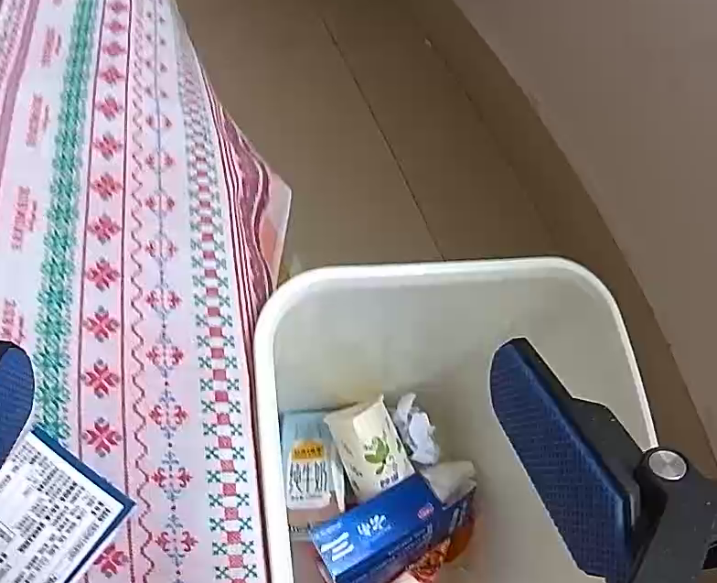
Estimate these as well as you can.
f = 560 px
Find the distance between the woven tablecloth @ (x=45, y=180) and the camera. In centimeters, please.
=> approx. 28.4 cm
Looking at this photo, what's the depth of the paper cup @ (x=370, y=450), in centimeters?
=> approx. 42.4 cm
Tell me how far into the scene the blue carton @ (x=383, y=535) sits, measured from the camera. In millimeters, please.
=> approx. 403 mm
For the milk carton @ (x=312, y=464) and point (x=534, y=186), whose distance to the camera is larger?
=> point (x=534, y=186)
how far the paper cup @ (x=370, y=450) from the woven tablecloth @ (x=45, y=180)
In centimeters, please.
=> approx. 30.0 cm
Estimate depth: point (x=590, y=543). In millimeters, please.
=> approx. 76 mm
